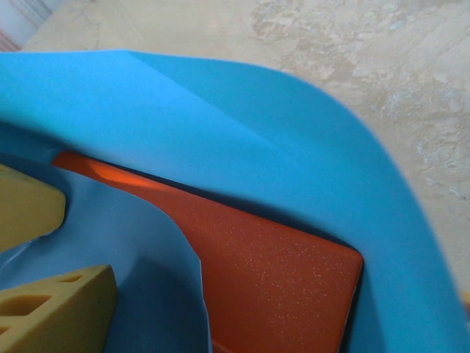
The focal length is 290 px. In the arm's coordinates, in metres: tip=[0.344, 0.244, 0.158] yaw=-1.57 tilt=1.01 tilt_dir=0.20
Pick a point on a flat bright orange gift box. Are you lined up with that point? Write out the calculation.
Flat bright orange gift box: pixel (286, 287)
Where the gripper would land if lowered vertically: (235, 279)
Offset right in the image ≈ 0.016 m
Offset up in the image ≈ -0.003 m
Image right, in the arm's axes = (cos(yaw), sin(yaw)) = (cos(-1.57), sin(-1.57)) = (0.001, -1.000)
Image up, in the arm's axes = (-sin(yaw), cos(yaw)) = (1.000, 0.001)
Move = offset right × image right + offset up × image up = 0.016 × (0.001, -1.000) + (-0.003) × (1.000, 0.001) = (-0.003, -0.016) m
Goal = tip + move = (0.344, 0.244) + (-0.003, -0.016) = (0.341, 0.228) m
Distance to move = √((-0.003)² + (-0.016)²) = 0.016 m
Lined up (within 0.02 m)? 0.016 < 0.02, so yes
